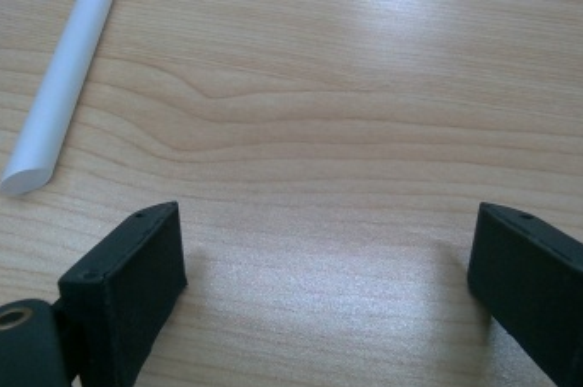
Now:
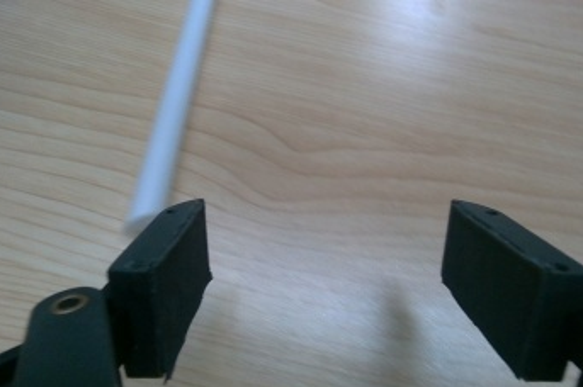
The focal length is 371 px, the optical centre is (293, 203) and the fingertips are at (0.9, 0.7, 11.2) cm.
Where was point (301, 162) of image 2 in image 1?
[215, 109]
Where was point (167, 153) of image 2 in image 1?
[57, 108]
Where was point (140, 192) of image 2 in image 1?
[19, 148]
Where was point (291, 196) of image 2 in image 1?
[201, 145]
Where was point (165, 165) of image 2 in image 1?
[54, 120]
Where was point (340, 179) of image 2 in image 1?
[259, 124]
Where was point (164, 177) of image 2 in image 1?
[51, 133]
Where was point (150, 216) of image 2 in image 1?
[31, 173]
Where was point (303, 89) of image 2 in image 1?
[223, 33]
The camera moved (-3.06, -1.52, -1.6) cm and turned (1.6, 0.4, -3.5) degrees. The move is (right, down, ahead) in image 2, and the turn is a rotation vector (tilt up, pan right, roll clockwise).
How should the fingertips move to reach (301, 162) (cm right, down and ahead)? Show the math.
In image 1: (215, 109)
Lens distortion: small
Corrected for the turn = (215, 109) rotated by (-1.6, -0.4, 3.5) degrees = (218, 115)
Disparity in x = 218 - 301 = -83 px
Pixels from centre = 218 - 293 = -75 px
Depth = (focal length · move right - pixels from centre · move ahead) / disparity = (371 · (-3.06) - (-75) · (-1.6)) / (-83) = (-1135.26 - 120) / (-83) = -1255.26 / (-83) = 15.1 cm
Right of the camera = (x - centre x) · depth / focal length = (301 - 293) · 15.1 / 371 = 0.3 cm
Down from the camera = (y - centre y) · depth / focal length = (162 - 203) · 15.1 / 371 = -1.7 cm
Offset = (right, down, depth) - fingertips = (0.3, -1.7, 15.1) - (0.9, 0.7, 11.2) = (-0.6, -2.4, 3.9) cm
Between the fingers? no
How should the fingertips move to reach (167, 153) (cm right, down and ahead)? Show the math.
In image 1: (57, 108)
Lens distortion: small
Corrected for the turn = (57, 108) rotated by (-1.6, -0.4, 3.5) degrees = (61, 104)
Disparity in x = 61 - 167 = -106 px
Pixels from centre = 61 - 293 = -232 px
Depth = (focal length · move right - pixels from centre · move ahead) / disparity = (371 · (-3.06) - (-232) · (-1.6)) / (-106) = (-1135.26 - 371.2) / (-106) = -1506.46 / (-106) = 14.2 cm
Right of the camera = (x - centre x) · depth / focal length = (167 - 293) · 14.2 / 371 = -4.8 cm
Down from the camera = (y - centre y) · depth / focal length = (153 - 203) · 14.2 / 371 = -1.9 cm
Offset = (right, down, depth) - fingertips = (-4.8, -1.9, 14.2) - (0.9, 0.7, 11.2) = (-5.7, -2.6, 3.0) cm
Between the fingers? no
